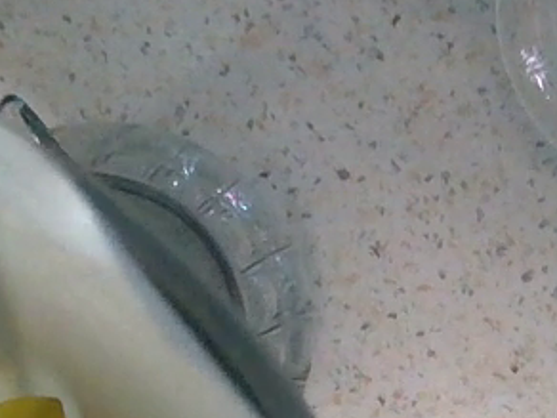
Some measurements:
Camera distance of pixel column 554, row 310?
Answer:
222 millimetres
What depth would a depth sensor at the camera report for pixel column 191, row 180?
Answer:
219 millimetres
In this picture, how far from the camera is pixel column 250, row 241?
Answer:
221 millimetres
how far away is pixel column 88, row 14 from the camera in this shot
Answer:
217 millimetres
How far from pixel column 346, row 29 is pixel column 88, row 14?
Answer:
76 millimetres
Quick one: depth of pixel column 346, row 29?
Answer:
218 millimetres
